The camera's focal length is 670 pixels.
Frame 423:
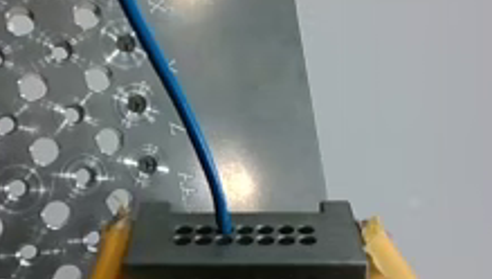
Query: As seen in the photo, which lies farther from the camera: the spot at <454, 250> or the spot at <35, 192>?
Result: the spot at <454, 250>
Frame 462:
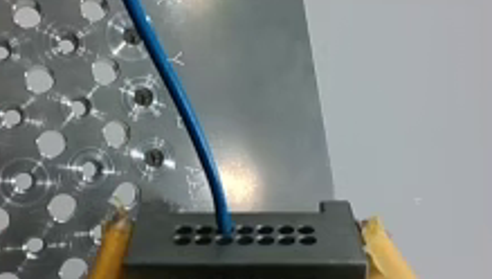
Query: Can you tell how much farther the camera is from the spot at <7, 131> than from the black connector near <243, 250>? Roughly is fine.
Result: 10 centimetres
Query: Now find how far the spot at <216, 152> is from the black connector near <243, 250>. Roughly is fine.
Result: 12 centimetres
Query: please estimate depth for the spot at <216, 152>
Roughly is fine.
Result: 22 centimetres
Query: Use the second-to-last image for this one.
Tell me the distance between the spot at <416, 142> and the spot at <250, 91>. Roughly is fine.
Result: 11 centimetres
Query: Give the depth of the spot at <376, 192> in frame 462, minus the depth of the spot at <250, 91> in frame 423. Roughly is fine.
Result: 7 centimetres
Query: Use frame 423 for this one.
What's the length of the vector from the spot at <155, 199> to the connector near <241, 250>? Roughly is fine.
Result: 11 centimetres
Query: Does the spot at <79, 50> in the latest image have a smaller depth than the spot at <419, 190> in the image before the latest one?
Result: yes
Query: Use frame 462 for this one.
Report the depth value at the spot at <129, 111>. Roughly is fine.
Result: 21 centimetres
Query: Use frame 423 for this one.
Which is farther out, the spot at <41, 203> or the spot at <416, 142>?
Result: the spot at <416, 142>
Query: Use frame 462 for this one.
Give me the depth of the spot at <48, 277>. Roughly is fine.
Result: 20 centimetres
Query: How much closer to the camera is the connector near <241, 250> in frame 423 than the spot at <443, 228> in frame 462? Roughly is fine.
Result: 20 centimetres
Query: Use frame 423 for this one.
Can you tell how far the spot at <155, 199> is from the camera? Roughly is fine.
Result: 22 centimetres
